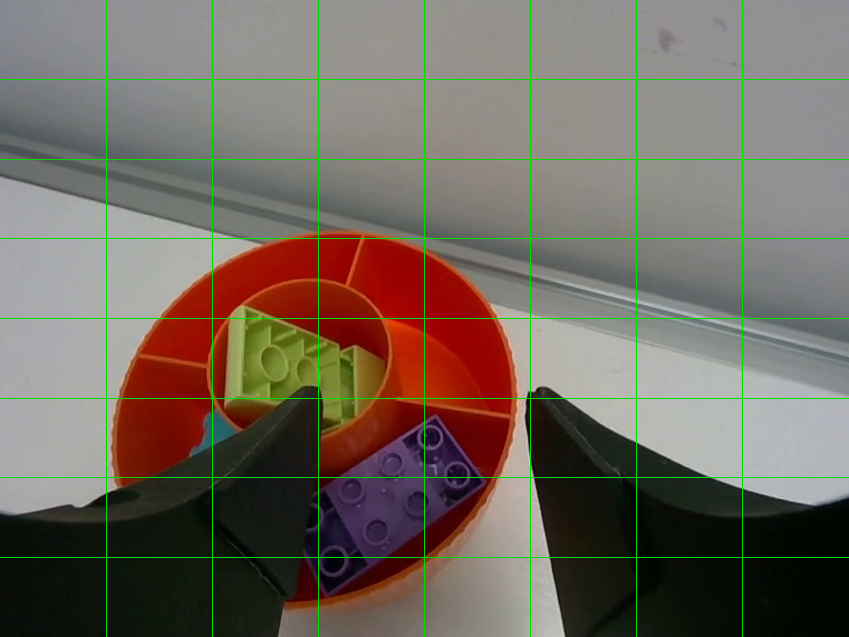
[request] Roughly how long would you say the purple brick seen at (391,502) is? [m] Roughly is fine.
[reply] 0.06 m
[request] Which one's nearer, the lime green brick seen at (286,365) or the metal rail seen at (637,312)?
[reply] the lime green brick
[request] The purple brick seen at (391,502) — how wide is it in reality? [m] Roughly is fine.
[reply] 0.03 m
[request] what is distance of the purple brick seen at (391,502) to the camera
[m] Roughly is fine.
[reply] 0.17 m
